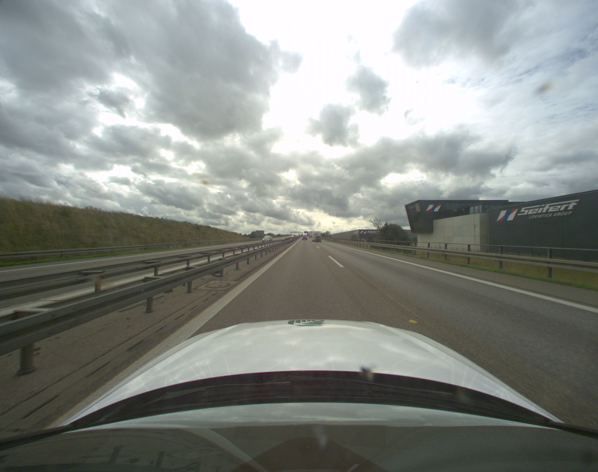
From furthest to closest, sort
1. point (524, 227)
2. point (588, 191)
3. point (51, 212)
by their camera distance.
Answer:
point (524, 227)
point (588, 191)
point (51, 212)

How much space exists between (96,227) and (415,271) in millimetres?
36162

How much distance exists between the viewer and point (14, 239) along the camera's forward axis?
1884cm

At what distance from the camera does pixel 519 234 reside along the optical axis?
211 feet

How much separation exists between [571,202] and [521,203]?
12.1 metres

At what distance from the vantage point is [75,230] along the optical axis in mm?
25385

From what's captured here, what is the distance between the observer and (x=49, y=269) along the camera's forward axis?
1076 cm

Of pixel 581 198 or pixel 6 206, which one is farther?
pixel 581 198

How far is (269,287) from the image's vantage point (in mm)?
6584

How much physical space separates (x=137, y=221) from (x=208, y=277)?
39686mm

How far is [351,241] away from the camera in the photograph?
4273cm

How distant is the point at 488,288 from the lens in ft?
20.4

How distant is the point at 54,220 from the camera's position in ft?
80.9

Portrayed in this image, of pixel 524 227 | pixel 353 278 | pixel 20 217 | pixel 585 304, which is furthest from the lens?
pixel 524 227

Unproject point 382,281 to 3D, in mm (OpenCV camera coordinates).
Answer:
(2651, 1530, 7464)

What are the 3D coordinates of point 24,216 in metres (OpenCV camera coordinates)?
(-27.49, -1.73, 22.07)

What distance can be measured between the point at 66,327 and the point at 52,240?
93.9ft

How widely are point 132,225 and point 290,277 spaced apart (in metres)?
38.6

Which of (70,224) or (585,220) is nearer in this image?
(70,224)

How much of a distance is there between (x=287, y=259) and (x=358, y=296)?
31.3 ft

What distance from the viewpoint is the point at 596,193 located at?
4692 cm

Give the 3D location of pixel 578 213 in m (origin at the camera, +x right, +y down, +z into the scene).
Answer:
(61.80, -4.80, 50.30)
